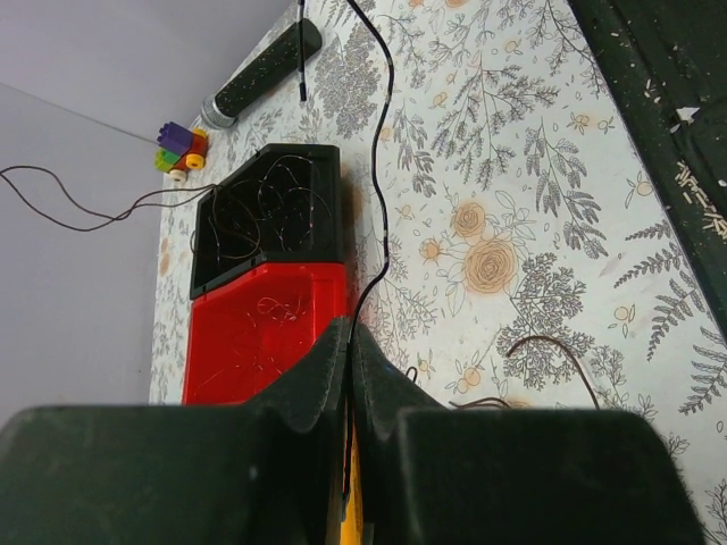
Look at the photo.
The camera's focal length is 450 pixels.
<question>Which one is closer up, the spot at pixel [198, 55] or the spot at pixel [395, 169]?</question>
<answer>The spot at pixel [395, 169].</answer>
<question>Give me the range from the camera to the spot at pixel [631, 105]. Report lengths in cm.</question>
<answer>27.0 cm.</answer>
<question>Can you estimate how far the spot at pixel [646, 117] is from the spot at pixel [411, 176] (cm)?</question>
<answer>17.6 cm.</answer>
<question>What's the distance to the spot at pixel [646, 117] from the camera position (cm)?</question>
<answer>26.3 cm.</answer>
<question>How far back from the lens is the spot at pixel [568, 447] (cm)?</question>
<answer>3.2 cm.</answer>
